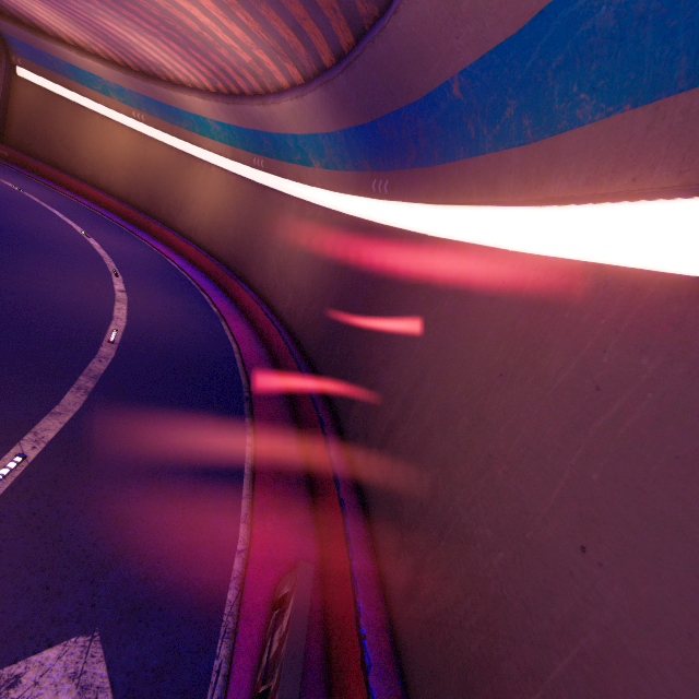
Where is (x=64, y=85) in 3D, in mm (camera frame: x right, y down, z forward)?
(-25846, -23961, 31750)

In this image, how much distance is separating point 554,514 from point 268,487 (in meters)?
7.20

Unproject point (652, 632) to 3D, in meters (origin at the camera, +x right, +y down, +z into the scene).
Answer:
(2.34, 2.18, 2.69)

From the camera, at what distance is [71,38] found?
1072 inches

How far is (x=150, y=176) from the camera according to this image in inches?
1228

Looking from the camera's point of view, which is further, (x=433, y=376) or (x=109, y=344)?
(x=109, y=344)

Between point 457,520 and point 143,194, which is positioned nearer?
point 457,520

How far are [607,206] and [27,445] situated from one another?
1166 cm

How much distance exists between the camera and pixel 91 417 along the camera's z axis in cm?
904

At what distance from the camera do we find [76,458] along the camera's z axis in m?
7.79

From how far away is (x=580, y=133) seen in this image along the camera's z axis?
15.5 ft

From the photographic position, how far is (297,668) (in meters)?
5.01

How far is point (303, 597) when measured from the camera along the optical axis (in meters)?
5.99

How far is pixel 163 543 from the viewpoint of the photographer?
6887 mm

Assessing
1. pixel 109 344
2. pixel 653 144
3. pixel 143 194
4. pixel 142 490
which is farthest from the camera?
pixel 143 194

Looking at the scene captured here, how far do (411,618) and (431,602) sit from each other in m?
0.59

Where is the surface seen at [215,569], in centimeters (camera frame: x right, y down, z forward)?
(-262, 432, 686)

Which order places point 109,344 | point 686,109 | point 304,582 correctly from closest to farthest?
point 686,109 < point 304,582 < point 109,344

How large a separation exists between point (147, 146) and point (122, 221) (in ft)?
22.7

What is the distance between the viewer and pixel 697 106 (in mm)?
3340

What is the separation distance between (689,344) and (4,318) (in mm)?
16445

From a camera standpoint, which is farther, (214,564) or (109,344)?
(109,344)

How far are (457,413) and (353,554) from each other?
136 inches
